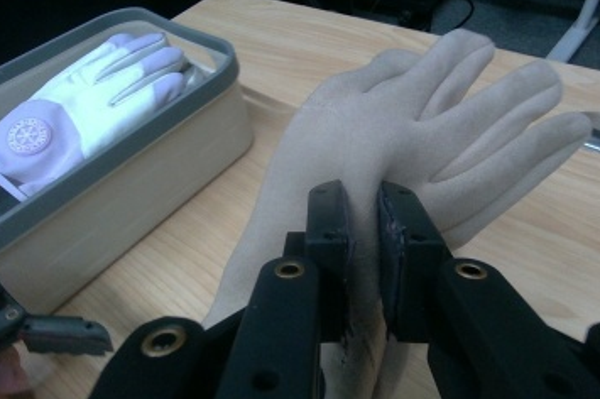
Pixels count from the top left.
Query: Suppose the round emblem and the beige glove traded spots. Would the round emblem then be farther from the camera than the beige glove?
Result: no
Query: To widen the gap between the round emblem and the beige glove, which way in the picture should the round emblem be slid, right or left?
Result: left
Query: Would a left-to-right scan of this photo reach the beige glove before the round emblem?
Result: no
